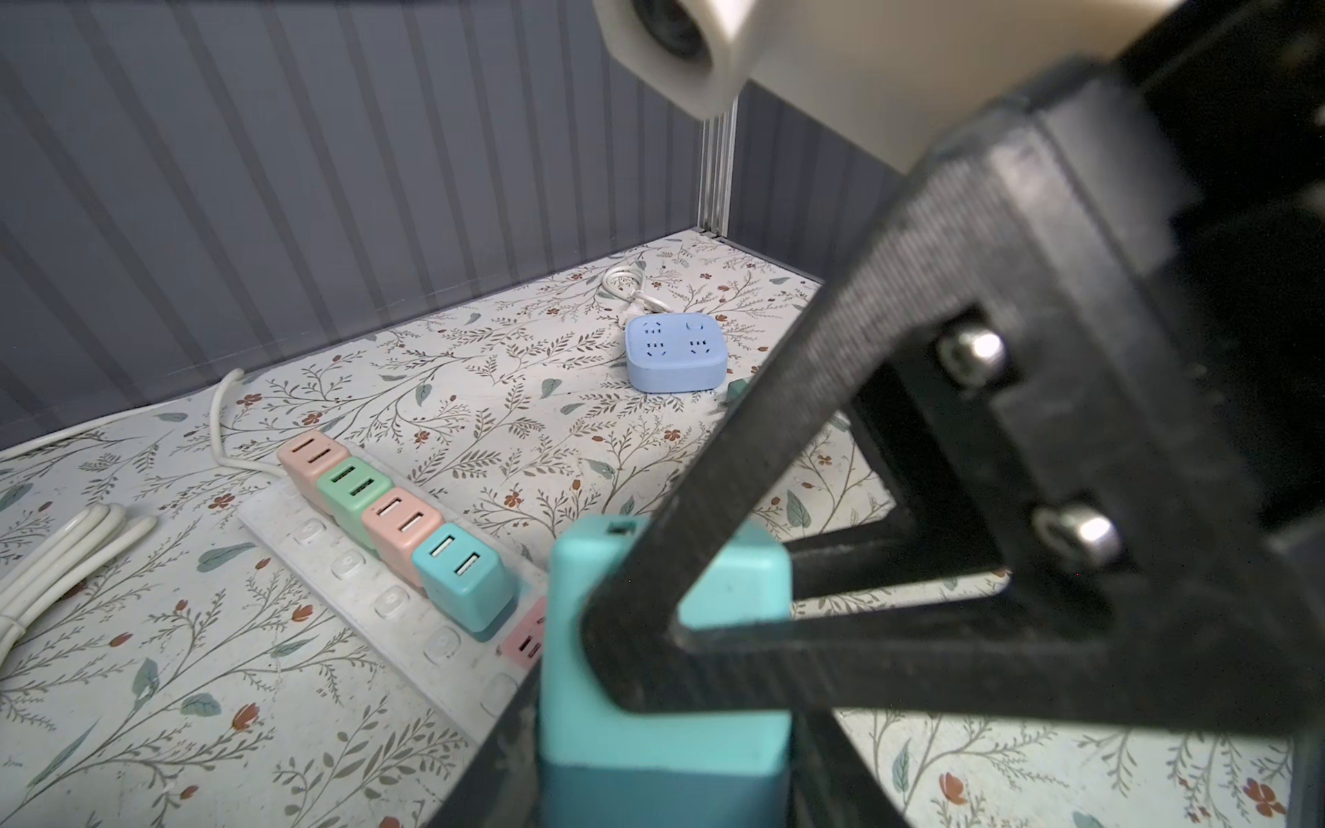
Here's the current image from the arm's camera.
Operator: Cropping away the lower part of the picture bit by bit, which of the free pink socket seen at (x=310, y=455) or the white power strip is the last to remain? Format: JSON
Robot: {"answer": "the free pink socket"}
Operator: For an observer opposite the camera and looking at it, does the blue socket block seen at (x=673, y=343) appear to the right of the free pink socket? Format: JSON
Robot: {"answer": "no"}
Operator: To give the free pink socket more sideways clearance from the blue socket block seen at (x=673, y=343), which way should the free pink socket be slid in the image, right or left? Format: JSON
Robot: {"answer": "left"}
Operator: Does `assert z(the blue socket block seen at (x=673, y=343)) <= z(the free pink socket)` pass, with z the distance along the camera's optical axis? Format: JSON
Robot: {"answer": "no"}
